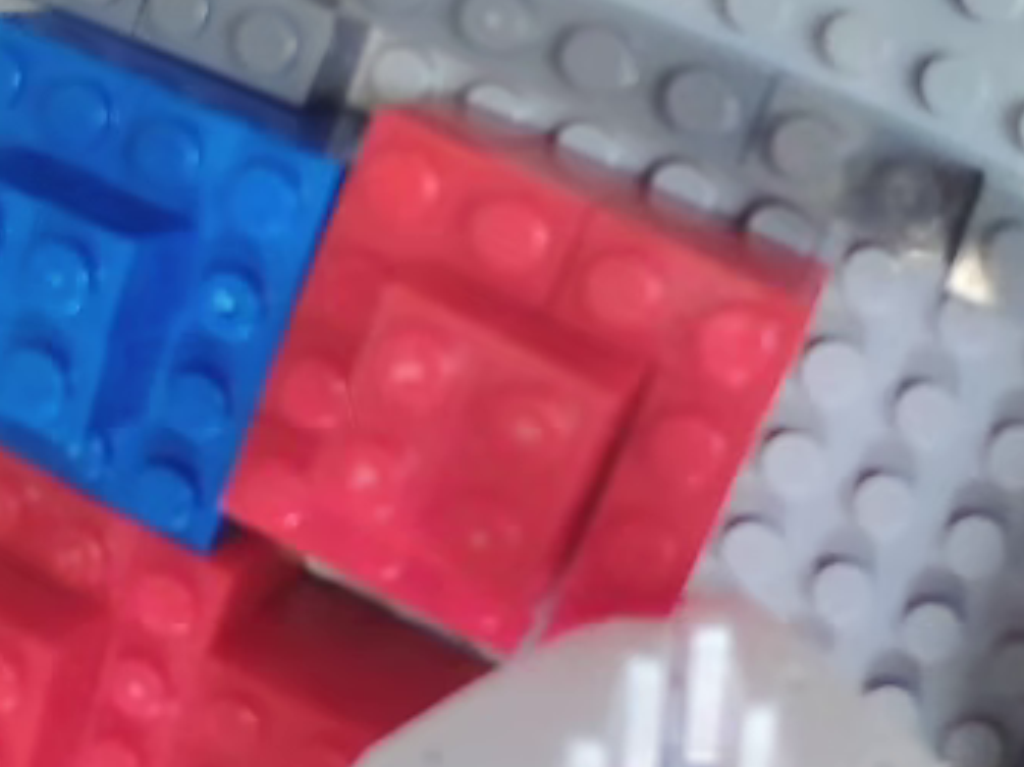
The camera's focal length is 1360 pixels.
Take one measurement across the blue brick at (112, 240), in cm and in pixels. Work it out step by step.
Actual span ≈ 3.5 cm
Edges: (35, 462), (173, 66)
Span in pixels = √((173 - 35)² + (462 - 66)²) = 419 px
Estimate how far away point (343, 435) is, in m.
0.099
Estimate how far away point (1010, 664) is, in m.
0.112
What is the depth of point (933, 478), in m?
0.113
